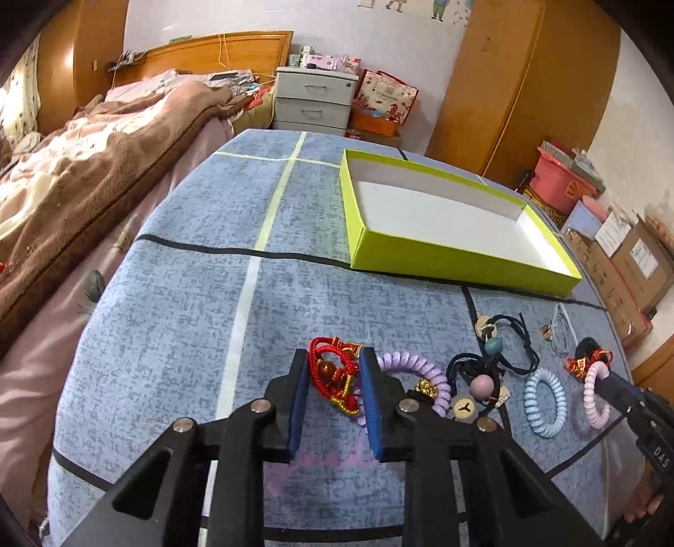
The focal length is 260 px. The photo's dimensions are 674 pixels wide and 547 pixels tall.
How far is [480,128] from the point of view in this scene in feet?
2.915

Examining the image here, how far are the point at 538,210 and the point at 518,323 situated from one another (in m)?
0.372

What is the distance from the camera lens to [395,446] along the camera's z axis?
0.064 metres

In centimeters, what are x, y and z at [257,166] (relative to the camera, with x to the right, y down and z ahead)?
(-8.2, -13.5, 25.2)

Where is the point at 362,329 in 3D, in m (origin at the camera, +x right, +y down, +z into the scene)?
(0.016, 0.022, 0.146)

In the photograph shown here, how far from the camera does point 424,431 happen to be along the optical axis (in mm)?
64

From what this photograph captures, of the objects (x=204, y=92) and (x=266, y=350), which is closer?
(x=266, y=350)

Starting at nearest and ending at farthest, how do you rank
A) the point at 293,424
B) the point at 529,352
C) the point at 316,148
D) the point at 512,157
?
1. the point at 293,424
2. the point at 529,352
3. the point at 316,148
4. the point at 512,157

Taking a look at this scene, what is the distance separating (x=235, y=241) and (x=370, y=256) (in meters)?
0.094

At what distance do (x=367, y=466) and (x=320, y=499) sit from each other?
0.086 feet

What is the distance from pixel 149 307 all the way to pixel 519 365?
0.799 ft

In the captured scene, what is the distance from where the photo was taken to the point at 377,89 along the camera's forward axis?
117.5 centimetres

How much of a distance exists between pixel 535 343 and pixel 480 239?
12.3cm

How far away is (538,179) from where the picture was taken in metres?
0.785

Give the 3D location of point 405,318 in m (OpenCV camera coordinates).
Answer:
(0.045, 0.018, 0.156)

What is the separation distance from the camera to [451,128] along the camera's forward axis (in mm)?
1183

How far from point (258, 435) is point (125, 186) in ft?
1.622

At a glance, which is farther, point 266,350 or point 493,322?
point 493,322

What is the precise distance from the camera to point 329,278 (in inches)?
6.47

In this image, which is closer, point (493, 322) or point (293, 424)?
point (293, 424)

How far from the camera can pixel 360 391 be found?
0.384 feet

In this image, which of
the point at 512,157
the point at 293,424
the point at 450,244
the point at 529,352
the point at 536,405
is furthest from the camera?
the point at 512,157

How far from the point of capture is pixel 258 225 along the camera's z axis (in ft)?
0.613
